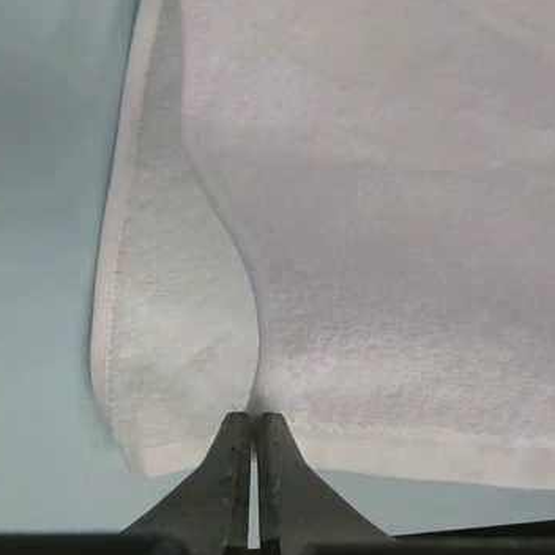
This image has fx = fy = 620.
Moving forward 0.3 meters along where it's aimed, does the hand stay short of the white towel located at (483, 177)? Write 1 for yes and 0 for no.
0

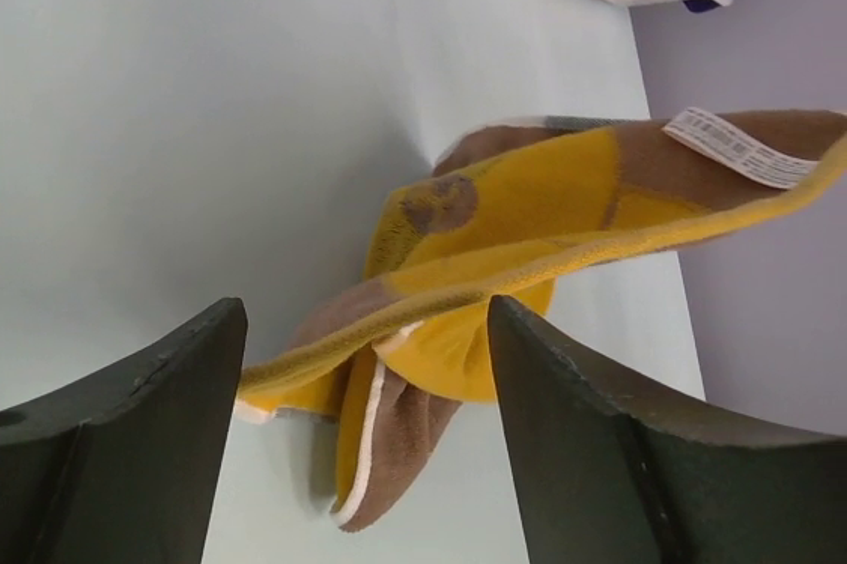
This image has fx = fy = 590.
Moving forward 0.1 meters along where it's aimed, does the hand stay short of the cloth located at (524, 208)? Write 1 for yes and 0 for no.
0

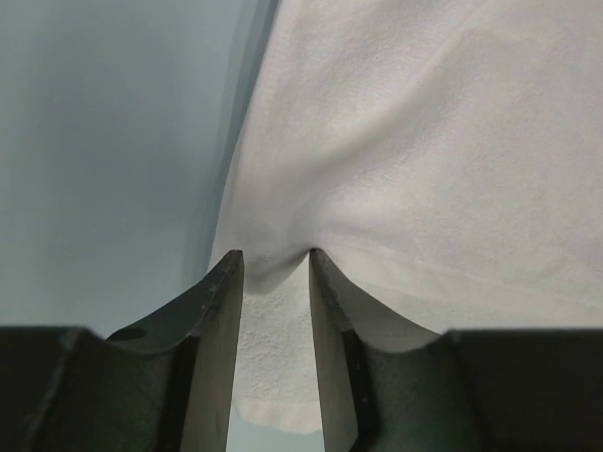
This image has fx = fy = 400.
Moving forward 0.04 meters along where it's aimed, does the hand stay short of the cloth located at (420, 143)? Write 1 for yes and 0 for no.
1

